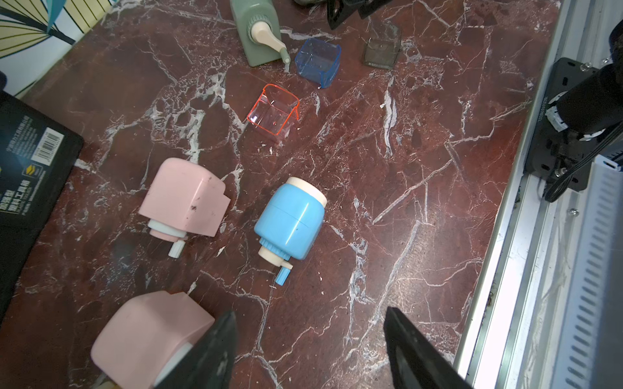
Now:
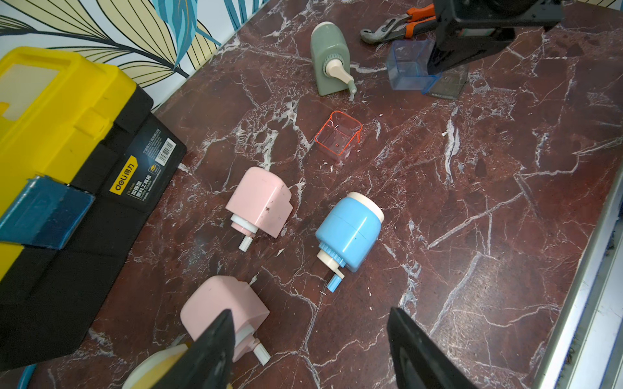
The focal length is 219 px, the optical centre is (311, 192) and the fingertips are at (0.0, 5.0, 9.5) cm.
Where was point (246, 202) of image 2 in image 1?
[164, 203]
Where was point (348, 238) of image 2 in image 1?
[289, 229]
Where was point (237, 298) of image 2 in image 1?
[166, 319]
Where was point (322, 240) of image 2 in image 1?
[261, 236]
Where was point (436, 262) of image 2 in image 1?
[381, 236]
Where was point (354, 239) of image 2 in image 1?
[295, 230]
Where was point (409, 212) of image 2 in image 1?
[353, 189]
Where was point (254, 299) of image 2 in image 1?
[194, 310]
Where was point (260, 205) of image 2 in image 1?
[183, 204]
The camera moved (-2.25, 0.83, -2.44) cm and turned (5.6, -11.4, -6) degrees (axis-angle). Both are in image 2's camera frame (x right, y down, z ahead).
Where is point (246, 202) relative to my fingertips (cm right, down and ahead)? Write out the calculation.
Same point in image 1: (164, 203)
Lens distortion: small
Without the rotation = (164, 203) rotated by (-5.6, 11.4, 6) degrees = (218, 211)
Parallax in x = 218 − 246 = -28 px
Pixels from centre = 218 − 311 = -93 px
Depth = (focal length × move right − pixels from centre × move ahead) / parallax = (219 × (-2.25) − (-93) × (-2.44)) / (-28) = (-492.75 − 226.92) / (-28) = -719.67 / (-28) = 25.7 cm
Right of the camera = (x − centre x) × depth / focal length = (246 − 311) × 25.7 / 219 = -7.6 cm
Down from the camera = (y − centre y) × depth / focal length = (202 − 192) × 25.7 / 219 = 1.2 cm
Offset = (right, down, depth) − fingertips = (-7.6, 1.2, 25.7) − (0.0, 5.0, 9.5) = (-7.6, -3.8, 16.2) cm
Between the fingers? no
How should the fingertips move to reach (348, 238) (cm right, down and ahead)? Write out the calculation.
Same point in image 1: (289, 229)
Lens distortion: small
Without the rotation = (289, 229) rotated by (-5.6, 11.4, 6) degrees = (328, 251)
Parallax in x = 328 − 348 = -20 px
Pixels from centre = 328 − 311 = 17 px
Depth = (focal length × move right − pixels from centre × move ahead) / parallax = (219 × (-2.25) − 17 × (-2.44)) / (-20) = (-492.75 − (-41.48)) / (-20) = -451.27 / (-20) = 22.6 cm
Right of the camera ≈ 3.9 cm
Down from the camera ≈ 4.4 cm
Offset = (right, down, depth) − fingertips = (3.9, 4.4, 22.6) − (0.0, 5.0, 9.5) = (3.9, -0.6, 13.1) cm
Between the fingers? no
